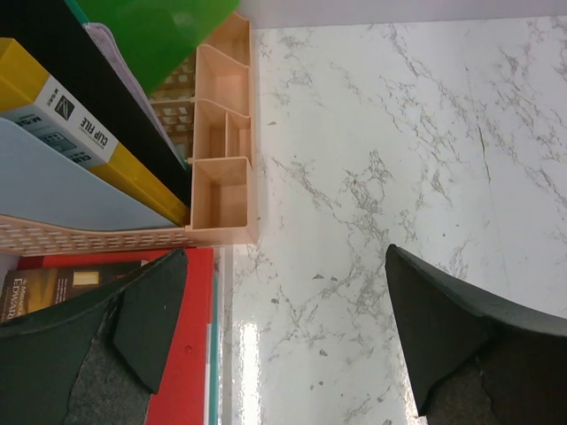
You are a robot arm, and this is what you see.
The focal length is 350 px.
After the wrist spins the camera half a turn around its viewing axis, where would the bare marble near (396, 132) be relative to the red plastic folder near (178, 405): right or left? Left
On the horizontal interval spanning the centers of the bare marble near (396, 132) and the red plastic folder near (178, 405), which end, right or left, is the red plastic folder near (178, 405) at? Left
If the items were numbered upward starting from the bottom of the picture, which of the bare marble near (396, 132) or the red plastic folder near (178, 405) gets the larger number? The bare marble
